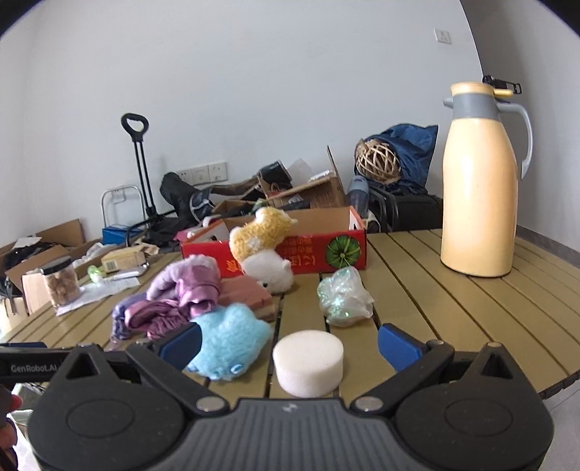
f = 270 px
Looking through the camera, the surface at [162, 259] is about 66.7 centimetres away.
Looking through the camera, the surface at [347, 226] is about 64.9 centimetres away.
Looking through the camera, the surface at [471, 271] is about 36.2 centimetres away.
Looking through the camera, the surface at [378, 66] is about 97.2 centimetres away.
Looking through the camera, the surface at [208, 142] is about 113.2 centimetres away.
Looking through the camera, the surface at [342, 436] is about 4.6 centimetres away.
